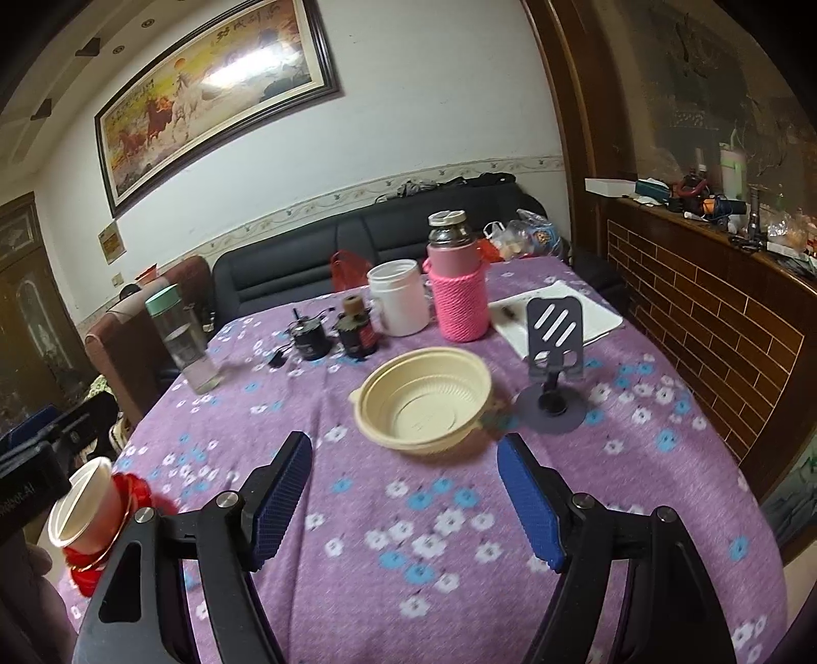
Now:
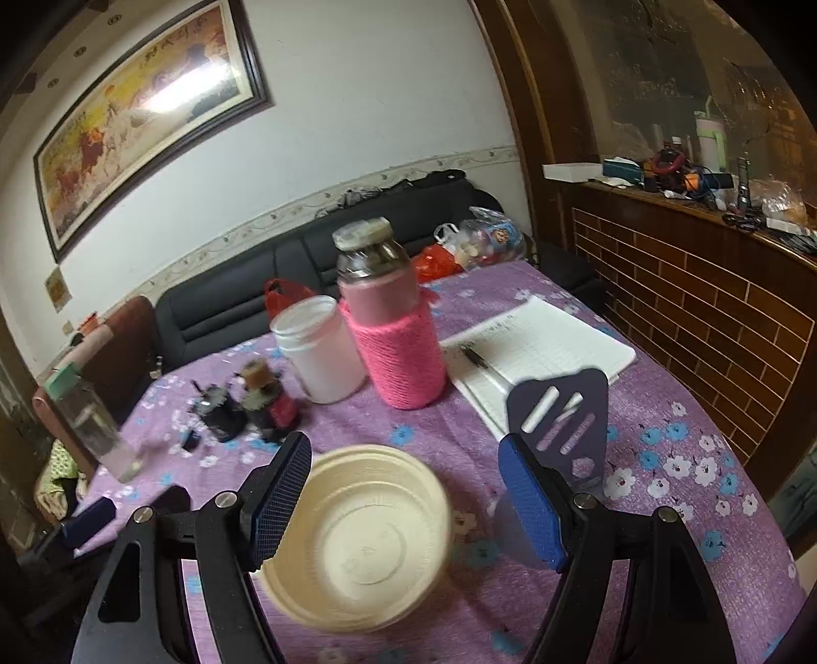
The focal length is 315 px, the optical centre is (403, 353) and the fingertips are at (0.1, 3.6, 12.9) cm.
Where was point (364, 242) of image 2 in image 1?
[448, 222]
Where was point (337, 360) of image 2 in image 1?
[413, 305]
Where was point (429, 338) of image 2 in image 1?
[482, 291]
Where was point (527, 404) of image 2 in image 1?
[537, 313]
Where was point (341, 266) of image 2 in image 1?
[430, 236]
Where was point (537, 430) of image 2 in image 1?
[542, 328]
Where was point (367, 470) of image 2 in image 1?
[438, 366]
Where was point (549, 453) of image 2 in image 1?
[549, 344]
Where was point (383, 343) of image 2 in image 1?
[453, 289]
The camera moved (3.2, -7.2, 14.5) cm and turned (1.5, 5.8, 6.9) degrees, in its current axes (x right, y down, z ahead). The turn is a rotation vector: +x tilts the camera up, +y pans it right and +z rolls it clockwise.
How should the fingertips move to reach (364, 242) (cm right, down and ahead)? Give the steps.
Same point in image 1: (448, 222)
Lens distortion: too large to triangulate
Depth ≈ 24.0 cm
Right of the camera ≈ -3.1 cm
Down from the camera ≈ -8.8 cm
From the fingertips = (right, down, depth) − fingertips = (-3.1, -8.8, 24.0) − (0.1, 3.6, 12.9) = (-3.2, -12.4, 11.1) cm
If I closed now, would that point be between the fingertips? no
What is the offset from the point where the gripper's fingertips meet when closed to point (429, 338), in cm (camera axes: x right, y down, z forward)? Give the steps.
Same point in image 1: (482, 291)
Lens distortion: too large to triangulate
Depth ≈ 29.4 cm
Right of the camera = (x − centre x) × depth / focal length = (429 − 403) × 29.4 / 315 = 2.4 cm
Down from the camera = (y − centre y) × depth / focal length = (338 − 353) × 29.4 / 315 = -1.4 cm
From the fingertips = (right, down, depth) − fingertips = (2.4, -1.4, 29.4) − (0.1, 3.6, 12.9) = (2.3, -5.0, 16.5) cm
If I closed now, would that point be between the fingertips? no
